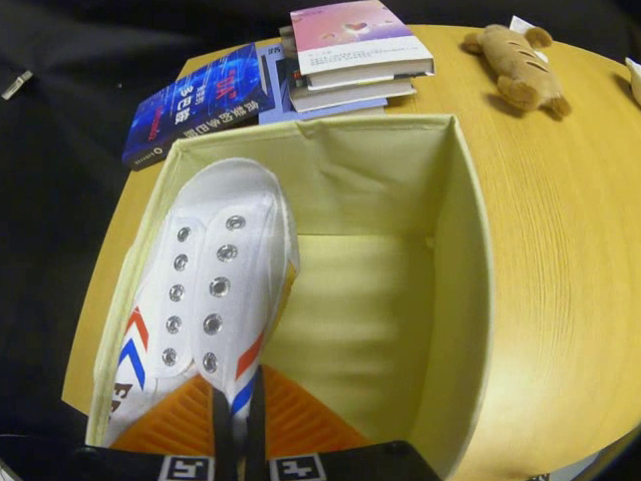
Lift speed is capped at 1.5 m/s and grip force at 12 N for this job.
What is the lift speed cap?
The lift speed is capped at 1.5 m/s.
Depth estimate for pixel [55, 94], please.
59.3 centimetres.
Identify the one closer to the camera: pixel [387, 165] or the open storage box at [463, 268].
The open storage box at [463, 268].
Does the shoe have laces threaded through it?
No, it has no laces
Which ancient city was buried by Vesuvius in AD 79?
Pompeii
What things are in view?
A shoe, a fabric box, books, a plush toy, a table and gripper fingers
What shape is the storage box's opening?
The opening is roughly rectangular.
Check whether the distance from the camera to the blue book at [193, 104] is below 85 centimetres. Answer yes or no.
Yes.
